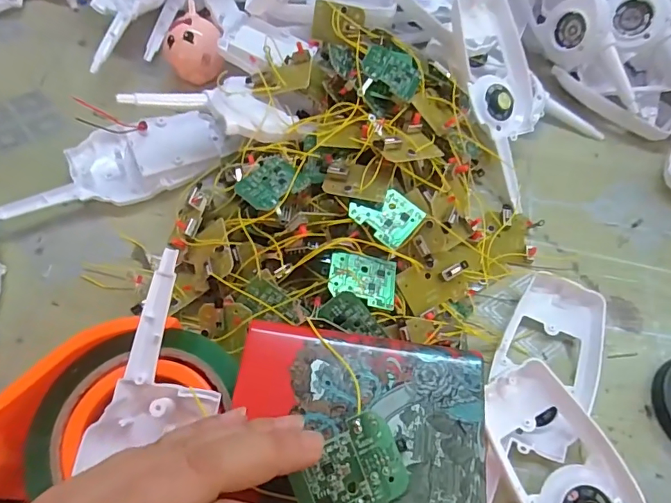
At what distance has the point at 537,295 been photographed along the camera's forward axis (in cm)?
31.5

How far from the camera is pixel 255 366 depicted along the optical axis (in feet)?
0.669

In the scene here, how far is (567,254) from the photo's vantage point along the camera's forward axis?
34.6 centimetres

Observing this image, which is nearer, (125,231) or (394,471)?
(394,471)

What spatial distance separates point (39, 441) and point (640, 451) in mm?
330

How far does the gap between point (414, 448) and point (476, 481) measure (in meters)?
0.027

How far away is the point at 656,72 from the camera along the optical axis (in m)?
0.397

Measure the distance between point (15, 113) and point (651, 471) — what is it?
52.1 centimetres

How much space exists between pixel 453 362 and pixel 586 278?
186mm

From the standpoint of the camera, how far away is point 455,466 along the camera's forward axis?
188mm

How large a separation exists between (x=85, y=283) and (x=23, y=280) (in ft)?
0.135

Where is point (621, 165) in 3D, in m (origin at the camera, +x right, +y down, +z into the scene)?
(0.239, -0.072, 0.391)

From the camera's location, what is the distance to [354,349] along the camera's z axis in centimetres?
20.9

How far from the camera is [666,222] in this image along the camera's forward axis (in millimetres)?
366

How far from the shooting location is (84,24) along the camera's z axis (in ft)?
1.417

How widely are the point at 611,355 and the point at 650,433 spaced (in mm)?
50

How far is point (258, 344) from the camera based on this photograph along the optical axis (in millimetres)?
209

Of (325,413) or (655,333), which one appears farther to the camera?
(655,333)

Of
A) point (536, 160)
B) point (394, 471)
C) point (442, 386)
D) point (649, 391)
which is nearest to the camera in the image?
point (394, 471)

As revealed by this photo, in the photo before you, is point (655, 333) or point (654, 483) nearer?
point (654, 483)

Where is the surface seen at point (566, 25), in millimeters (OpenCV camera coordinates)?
(197, -192, 399)

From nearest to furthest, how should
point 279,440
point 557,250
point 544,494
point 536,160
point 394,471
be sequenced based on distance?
point 279,440, point 394,471, point 544,494, point 557,250, point 536,160

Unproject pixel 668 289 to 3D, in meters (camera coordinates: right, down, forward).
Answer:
(0.238, 0.027, 0.335)
